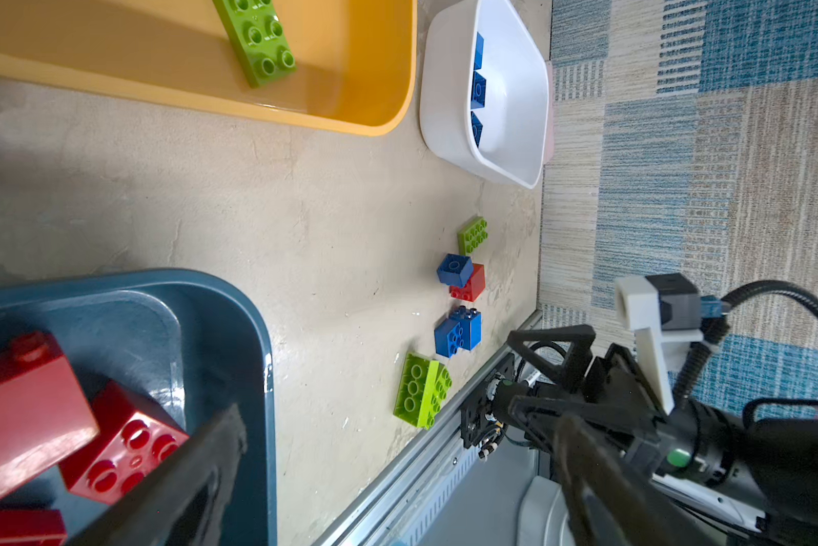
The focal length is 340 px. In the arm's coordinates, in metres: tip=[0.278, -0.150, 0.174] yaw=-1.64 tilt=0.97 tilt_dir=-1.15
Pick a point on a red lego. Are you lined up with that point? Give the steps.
Red lego: pixel (13, 405)
Going straight down, the gripper lands at: (189, 327)
Offset right in the image ≈ -0.066 m
Offset up in the image ≈ -0.007 m
Image right, in the arm's axes = (cos(yaw), sin(yaw)) = (cos(-1.64), sin(-1.64)) = (-0.069, -0.998)
Image up, in the arm's axes = (-sin(yaw), cos(yaw)) = (0.998, -0.069)
Move = offset right · image right + offset up · image up = -0.066 · (-0.069, -0.998) + (-0.007) · (0.998, -0.069) = (-0.002, 0.066) m
Goal = tip + move = (0.278, -0.150) + (-0.002, 0.066) = (0.276, -0.084) m
Length of the move = √((-0.002)² + 0.066²) = 0.066 m
Lined up (within 0.02 m)? 0.066 ≥ 0.02, so no
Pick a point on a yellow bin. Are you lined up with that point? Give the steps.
Yellow bin: pixel (40, 12)
Going straight down, the gripper lands at: (189, 327)
Offset right in the image ≈ -0.049 m
Offset up in the image ≈ 0.134 m
Image right, in the arm's axes = (cos(yaw), sin(yaw)) = (cos(-1.64), sin(-1.64)) = (-0.069, -0.998)
Image up, in the arm's axes = (-sin(yaw), cos(yaw)) = (0.998, -0.069)
Move = offset right · image right + offset up · image up = -0.049 · (-0.069, -0.998) + 0.134 · (0.998, -0.069) = (0.137, 0.040) m
Goal = tip + move = (0.278, -0.150) + (0.137, 0.040) = (0.415, -0.110) m
Length of the move = √(0.137² + 0.040²) = 0.143 m
Lined up (within 0.02 m)? 0.143 ≥ 0.02, so no
